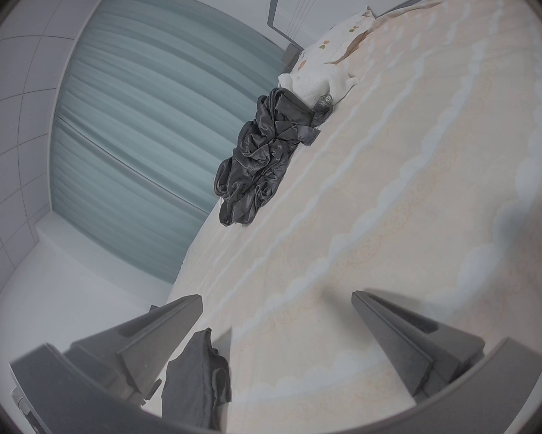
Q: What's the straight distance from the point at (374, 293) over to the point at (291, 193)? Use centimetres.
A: About 18.7cm, straight-line.
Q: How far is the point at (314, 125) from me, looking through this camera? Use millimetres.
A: 307mm from the camera.
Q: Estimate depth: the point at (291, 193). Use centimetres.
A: 25.1cm or so.
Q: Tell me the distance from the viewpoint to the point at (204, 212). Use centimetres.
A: 176.7cm from the camera.
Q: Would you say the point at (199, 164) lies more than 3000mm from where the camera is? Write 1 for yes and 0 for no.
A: 0
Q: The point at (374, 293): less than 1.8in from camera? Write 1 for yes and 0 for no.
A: 0
